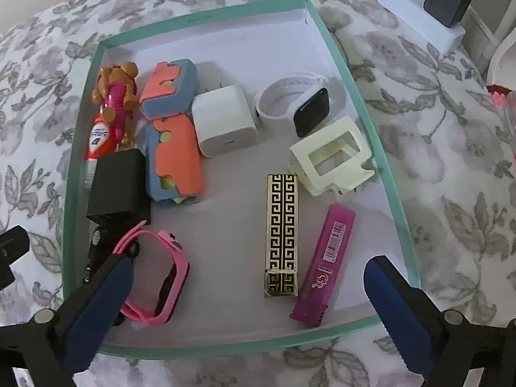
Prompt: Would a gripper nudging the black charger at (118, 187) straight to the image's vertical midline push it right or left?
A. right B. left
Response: A

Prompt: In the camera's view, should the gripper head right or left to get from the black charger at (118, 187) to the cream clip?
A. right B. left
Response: A

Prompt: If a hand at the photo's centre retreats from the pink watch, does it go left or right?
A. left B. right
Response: B

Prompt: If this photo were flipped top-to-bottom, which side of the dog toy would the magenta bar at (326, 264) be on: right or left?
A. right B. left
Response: A

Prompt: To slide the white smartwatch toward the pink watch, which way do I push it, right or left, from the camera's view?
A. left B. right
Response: A

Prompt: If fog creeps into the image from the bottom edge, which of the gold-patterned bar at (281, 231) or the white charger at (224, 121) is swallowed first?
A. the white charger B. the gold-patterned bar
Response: B

